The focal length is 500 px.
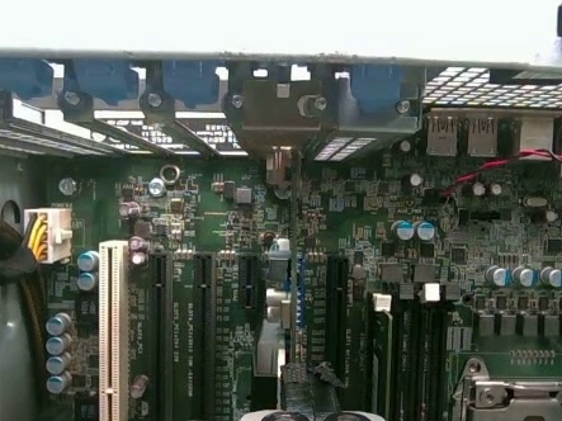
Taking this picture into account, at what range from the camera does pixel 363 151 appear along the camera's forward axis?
0.18 meters

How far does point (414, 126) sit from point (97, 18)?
7.6cm

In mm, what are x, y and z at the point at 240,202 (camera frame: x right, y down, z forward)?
(-19, -4, 232)

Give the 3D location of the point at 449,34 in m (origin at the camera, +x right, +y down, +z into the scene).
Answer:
(0.028, -0.029, 0.083)

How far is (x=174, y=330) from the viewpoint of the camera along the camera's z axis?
233mm

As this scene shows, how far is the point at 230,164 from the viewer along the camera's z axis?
0.23m

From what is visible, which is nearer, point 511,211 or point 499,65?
point 499,65

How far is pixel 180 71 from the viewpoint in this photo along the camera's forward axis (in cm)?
11.0

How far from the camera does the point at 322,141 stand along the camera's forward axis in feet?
0.49

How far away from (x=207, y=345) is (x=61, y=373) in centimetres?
6.9

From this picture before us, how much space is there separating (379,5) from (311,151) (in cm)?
10.2

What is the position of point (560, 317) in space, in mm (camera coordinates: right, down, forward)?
(132, 51, 232)

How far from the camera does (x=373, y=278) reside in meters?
0.23

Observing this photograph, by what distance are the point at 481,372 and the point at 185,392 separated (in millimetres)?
141

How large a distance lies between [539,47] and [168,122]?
0.08 m

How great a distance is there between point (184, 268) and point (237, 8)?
16.7 centimetres

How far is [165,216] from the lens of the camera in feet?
0.77

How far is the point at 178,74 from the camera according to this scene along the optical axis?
0.363 feet

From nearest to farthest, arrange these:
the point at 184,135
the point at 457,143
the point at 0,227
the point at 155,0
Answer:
the point at 155,0
the point at 184,135
the point at 0,227
the point at 457,143

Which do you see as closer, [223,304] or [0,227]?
[0,227]

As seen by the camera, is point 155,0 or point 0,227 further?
point 0,227

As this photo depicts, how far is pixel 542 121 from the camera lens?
20.5cm

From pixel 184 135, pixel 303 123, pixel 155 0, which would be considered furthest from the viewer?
pixel 184 135
